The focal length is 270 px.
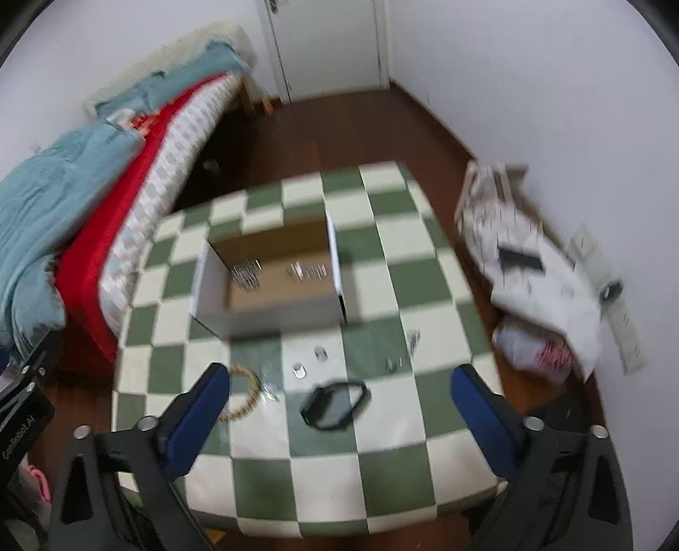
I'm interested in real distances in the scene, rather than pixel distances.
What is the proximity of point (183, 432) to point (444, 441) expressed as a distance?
10.59 inches

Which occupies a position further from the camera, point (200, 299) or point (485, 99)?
point (485, 99)

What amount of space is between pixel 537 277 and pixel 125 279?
971 millimetres

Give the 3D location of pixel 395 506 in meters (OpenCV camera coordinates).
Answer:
(0.058, 0.239, 0.200)

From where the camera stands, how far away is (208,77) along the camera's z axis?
49.00 inches

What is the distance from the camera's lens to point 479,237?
2.184 ft

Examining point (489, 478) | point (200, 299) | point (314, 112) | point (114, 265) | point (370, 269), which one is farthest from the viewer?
point (314, 112)

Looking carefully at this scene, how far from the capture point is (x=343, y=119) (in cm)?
155.9

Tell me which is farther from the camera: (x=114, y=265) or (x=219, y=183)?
(x=219, y=183)

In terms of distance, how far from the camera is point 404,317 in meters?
0.322

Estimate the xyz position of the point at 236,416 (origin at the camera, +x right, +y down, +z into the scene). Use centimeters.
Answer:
(-12.3, 16.6, 27.2)

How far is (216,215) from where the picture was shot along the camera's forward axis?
1.566ft

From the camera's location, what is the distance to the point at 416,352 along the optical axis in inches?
11.66

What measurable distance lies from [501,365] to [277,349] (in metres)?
0.656

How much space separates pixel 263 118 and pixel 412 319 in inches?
79.95

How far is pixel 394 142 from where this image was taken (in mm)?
1325

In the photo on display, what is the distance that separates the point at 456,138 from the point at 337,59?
125.6 centimetres

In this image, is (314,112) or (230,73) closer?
(230,73)

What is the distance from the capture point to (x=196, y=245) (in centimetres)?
44.1

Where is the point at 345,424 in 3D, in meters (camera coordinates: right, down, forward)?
(0.006, 0.160, 0.260)

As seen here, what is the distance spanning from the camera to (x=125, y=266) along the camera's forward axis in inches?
17.56

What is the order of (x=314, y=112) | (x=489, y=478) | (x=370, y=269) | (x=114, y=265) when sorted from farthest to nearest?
(x=314, y=112) > (x=114, y=265) > (x=370, y=269) > (x=489, y=478)

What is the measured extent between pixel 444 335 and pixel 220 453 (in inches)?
12.05
